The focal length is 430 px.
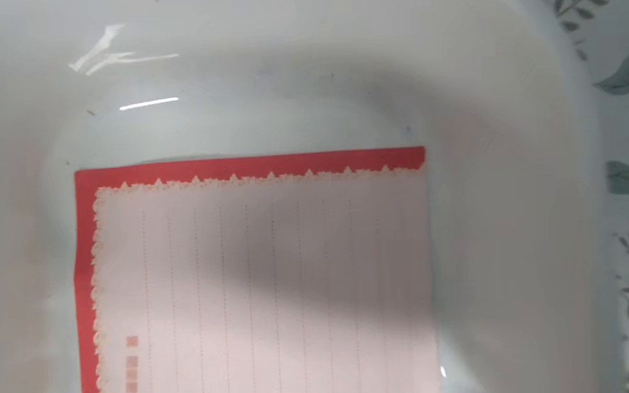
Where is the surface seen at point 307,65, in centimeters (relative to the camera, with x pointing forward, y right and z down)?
(15.6, -0.3, -4.4)

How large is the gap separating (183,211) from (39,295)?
5.9 centimetres

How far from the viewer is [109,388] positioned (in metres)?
0.145

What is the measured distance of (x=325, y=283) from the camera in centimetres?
15.1

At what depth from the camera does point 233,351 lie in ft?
0.484

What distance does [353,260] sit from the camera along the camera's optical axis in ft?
0.501

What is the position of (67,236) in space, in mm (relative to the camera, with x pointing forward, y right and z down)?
(148, -91, 14)

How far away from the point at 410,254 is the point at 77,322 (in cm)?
12.2

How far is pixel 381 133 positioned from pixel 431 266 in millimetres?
47

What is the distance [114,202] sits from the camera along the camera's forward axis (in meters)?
0.149

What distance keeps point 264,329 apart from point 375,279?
4.2cm

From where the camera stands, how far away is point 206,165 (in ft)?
0.497

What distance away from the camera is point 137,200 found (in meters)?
0.150

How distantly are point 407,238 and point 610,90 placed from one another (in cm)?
8.7

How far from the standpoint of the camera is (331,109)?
0.512 ft

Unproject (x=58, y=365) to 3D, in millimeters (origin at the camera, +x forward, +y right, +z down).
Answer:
(146, -93, 57)

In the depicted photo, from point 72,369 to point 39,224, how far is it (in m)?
0.051

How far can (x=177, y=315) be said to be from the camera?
0.485 feet
